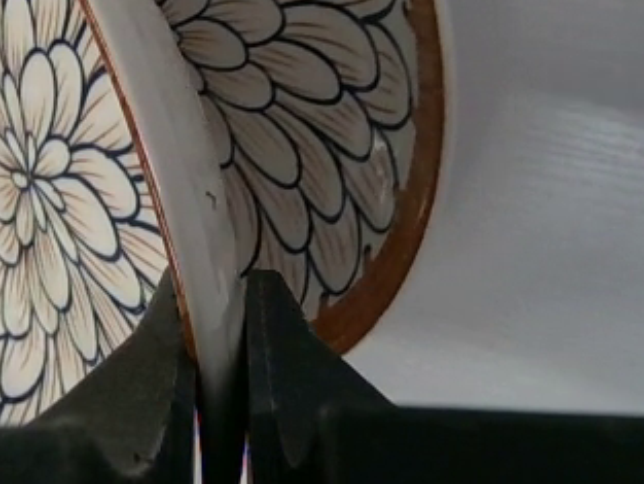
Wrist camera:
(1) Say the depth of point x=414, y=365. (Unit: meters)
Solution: ~0.247 m
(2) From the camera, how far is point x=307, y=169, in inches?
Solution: ~7.9 in
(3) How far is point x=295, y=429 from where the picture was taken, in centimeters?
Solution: ~7.8 cm
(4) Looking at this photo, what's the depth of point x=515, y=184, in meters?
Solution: ~0.205 m
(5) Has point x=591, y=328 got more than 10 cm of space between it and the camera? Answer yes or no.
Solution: yes
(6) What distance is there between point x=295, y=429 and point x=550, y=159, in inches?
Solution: ~5.4 in
